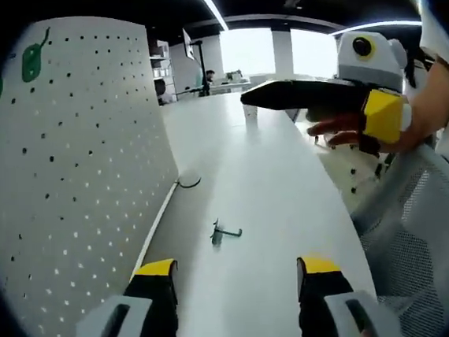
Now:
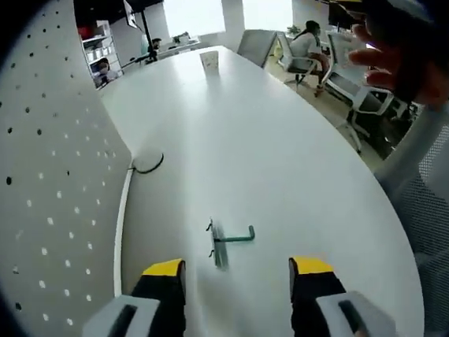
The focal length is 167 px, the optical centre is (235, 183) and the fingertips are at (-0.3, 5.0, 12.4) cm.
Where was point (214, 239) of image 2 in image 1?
[215, 229]
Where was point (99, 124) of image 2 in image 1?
[156, 136]
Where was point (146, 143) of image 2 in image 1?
[191, 166]
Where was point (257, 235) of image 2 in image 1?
[243, 234]
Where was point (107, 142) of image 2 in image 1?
[160, 154]
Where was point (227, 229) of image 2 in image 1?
[226, 227]
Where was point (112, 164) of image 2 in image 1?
[164, 174]
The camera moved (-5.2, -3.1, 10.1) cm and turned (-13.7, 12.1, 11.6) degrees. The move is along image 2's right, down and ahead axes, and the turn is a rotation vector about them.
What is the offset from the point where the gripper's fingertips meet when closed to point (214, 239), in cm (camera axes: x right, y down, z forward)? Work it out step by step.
Same point in image 1: (215, 229)
Lens distortion: small
Without the rotation = (215, 229) rotated by (13.7, -12.1, -11.6) degrees = (185, 196)
Parallax in y = 196 − 239 = -43 px
Pixels from centre = 196 − 183 = 13 px
Depth = (focal length × move down − pixels from centre × move ahead) / parallax = (167 × (-3.1) − 13 × 10.1) / (-43) = (-517.7 − 131.3) / (-43) = -649 / (-43) = 15.1 cm
Right of the camera ≈ -2.0 cm
Down from the camera ≈ 5.3 cm
Offset = (right, down, depth) − fingertips = (-2.0, 5.3, 15.1) − (-0.3, 5.0, 12.4) = (-1.7, 0.3, 2.7) cm
Would closing now pinch that exact spot? no
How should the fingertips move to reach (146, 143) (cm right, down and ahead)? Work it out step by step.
Same point in image 1: (191, 166)
Lens distortion: too large to triangulate
Depth ≈ 26.9 cm
Right of the camera ≈ -16.2 cm
Down from the camera ≈ -7.2 cm
Offset = (right, down, depth) − fingertips = (-16.2, -7.2, 26.9) − (-0.3, 5.0, 12.4) = (-15.9, -12.2, 14.5) cm
Would closing now pinch that exact spot? no
